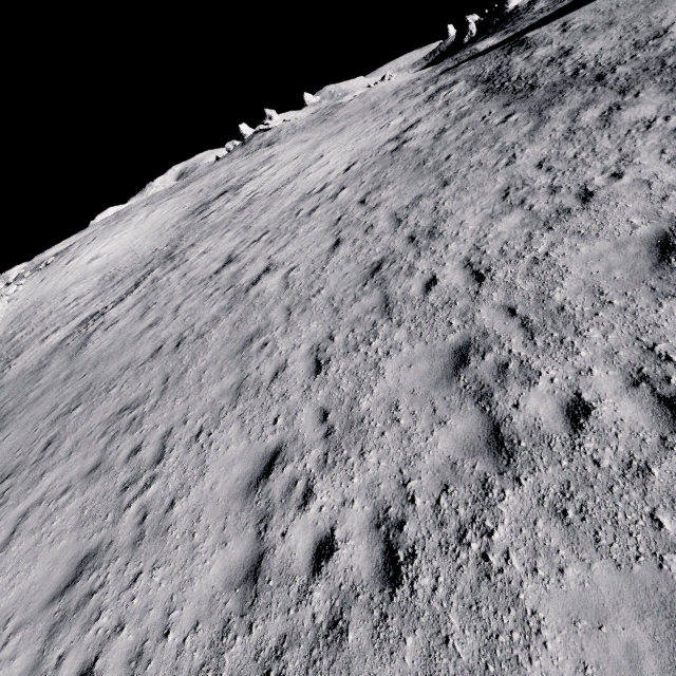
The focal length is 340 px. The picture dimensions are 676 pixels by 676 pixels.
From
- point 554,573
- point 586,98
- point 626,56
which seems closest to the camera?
point 554,573

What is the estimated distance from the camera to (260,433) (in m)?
6.98

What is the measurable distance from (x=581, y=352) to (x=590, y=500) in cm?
232

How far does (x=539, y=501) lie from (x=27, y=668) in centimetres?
836

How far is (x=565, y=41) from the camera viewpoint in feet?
54.4

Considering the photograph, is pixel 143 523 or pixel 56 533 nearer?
pixel 143 523

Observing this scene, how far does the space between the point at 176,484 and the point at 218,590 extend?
2.50 m

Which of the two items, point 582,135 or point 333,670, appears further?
point 582,135

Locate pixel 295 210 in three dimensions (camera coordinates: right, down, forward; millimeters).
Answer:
(-1965, -5846, 15523)

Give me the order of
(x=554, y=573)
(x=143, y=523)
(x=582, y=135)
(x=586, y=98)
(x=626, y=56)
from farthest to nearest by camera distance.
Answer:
(x=626, y=56)
(x=586, y=98)
(x=582, y=135)
(x=143, y=523)
(x=554, y=573)

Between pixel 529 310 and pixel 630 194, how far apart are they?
3.90m

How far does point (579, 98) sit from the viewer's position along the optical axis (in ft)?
37.5

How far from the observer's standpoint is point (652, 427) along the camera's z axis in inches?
169

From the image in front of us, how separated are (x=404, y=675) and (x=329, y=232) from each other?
11539mm

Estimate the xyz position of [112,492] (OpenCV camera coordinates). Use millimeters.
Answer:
(-5051, 3466, 7570)

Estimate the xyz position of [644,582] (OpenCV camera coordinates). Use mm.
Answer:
(3087, 2460, 3400)

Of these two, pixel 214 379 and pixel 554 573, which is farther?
pixel 214 379

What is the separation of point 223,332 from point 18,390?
10.7 m

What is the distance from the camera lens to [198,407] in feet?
27.7

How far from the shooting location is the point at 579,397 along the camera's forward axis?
193 inches

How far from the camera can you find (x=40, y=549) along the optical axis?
23.8ft

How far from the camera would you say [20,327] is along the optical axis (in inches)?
796

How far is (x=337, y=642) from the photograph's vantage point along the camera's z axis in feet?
13.5
